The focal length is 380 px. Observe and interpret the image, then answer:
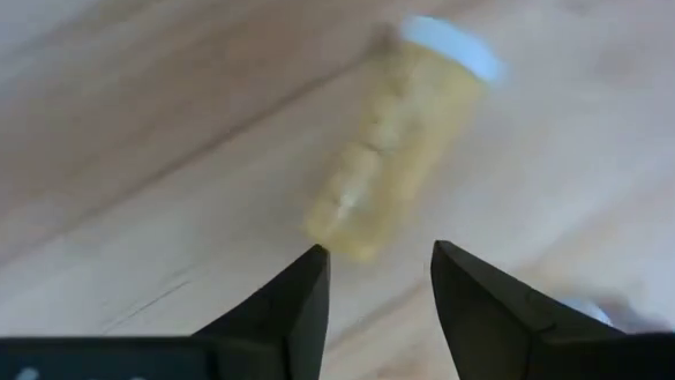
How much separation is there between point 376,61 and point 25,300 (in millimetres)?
115

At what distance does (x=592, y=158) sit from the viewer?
0.455 ft

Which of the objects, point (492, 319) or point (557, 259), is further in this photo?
point (557, 259)

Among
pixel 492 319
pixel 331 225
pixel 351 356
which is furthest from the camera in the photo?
pixel 351 356

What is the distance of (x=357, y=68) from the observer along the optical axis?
104 mm

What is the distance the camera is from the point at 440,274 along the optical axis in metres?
0.09

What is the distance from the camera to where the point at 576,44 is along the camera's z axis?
0.12 m

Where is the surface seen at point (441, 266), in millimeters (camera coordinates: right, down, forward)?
(26, 19, 91)

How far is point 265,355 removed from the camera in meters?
0.05

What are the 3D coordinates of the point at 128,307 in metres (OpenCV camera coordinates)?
(-0.060, 0.034, 0.108)

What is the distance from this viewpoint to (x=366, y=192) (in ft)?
0.38

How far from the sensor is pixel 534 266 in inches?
5.86

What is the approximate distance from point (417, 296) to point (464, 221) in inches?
1.29

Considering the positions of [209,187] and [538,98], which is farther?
[538,98]

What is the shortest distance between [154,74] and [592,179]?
0.508 ft

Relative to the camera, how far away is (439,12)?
0.345 ft

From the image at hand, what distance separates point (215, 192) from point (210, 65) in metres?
0.03

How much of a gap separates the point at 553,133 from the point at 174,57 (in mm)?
123

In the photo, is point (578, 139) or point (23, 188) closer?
point (23, 188)

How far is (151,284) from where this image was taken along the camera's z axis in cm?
10.8

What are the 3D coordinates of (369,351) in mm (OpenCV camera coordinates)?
(12, 61, 139)

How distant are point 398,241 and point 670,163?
12.5 cm

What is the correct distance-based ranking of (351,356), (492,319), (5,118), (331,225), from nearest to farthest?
(492,319), (5,118), (331,225), (351,356)
